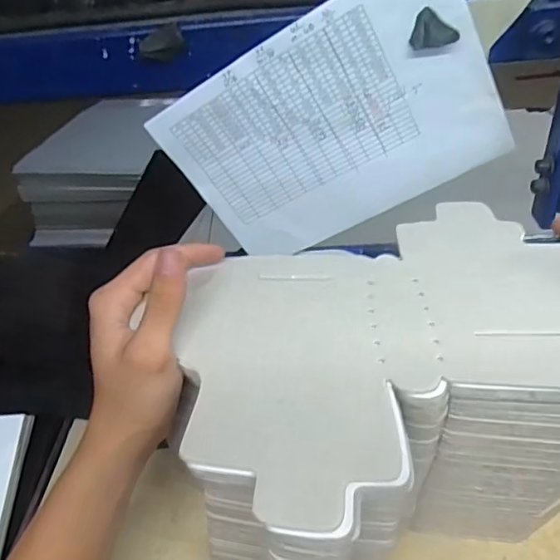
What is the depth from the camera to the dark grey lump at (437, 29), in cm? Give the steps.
Opposite edges: (410, 36), (460, 36)
Real size parallel to the image plane ≈ 4.2 cm
Size in pixels = 460 - 410 = 50 px
Focal length ≈ 530 px
Distance from the camera = focal length × real size / size in pixels = 530 × 4.2 / 50 = 44.5 cm
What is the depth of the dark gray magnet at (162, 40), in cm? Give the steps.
Opposite edges: (138, 56), (180, 30)
Real size parallel to the image plane ≈ 4.2 cm
Size in pixels = √((180 - 138)² + (56 - 30)²) = 49 px
Distance from the camera = focal length × real size / size in pixels = 530 × 4.2 / 49 = 45.4 cm
